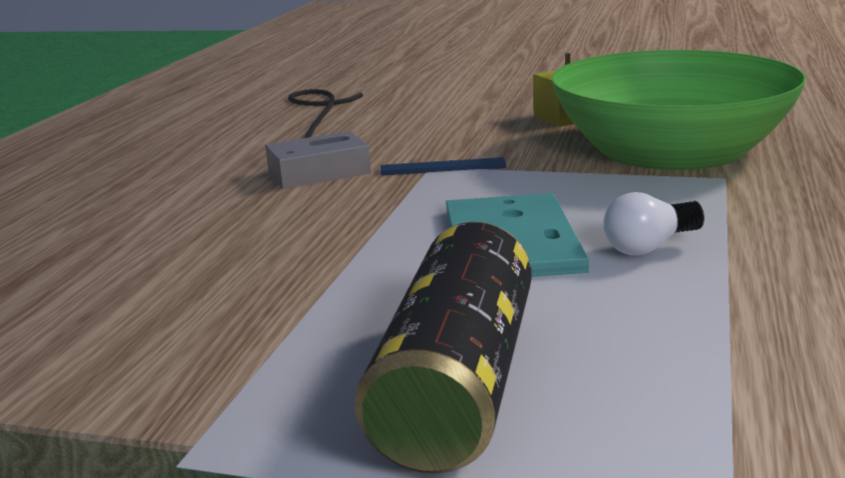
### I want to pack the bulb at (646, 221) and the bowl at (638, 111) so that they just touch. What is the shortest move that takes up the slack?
3.7 in

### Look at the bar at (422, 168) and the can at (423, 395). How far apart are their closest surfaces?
9.0 in

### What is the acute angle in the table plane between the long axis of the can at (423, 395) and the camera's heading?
14°

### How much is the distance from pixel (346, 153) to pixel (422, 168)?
2.2 in

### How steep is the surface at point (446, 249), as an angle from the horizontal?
19°

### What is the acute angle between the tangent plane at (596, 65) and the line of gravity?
16°

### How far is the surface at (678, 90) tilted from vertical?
36°

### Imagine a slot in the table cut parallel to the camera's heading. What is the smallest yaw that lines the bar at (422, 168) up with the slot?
89°

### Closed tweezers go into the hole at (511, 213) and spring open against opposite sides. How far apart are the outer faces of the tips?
0.6 in

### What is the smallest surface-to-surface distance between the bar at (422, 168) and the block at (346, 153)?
0.3 in

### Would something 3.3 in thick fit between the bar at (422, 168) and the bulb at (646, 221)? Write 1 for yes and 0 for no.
1

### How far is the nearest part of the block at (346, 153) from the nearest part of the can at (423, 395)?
9.2 in

